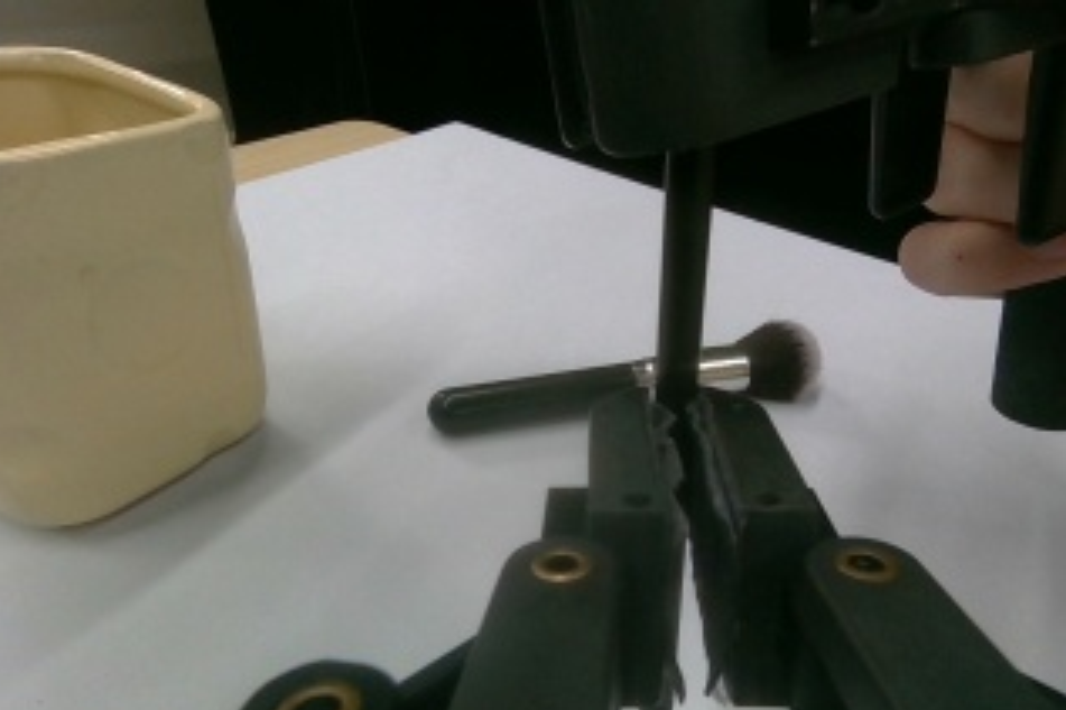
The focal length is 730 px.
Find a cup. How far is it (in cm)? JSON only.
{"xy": [79, 371], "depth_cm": 18.2}
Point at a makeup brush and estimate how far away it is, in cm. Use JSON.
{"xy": [771, 358], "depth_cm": 29.9}
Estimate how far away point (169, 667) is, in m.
0.181
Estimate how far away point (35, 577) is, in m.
0.196
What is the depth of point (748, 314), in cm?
37.2
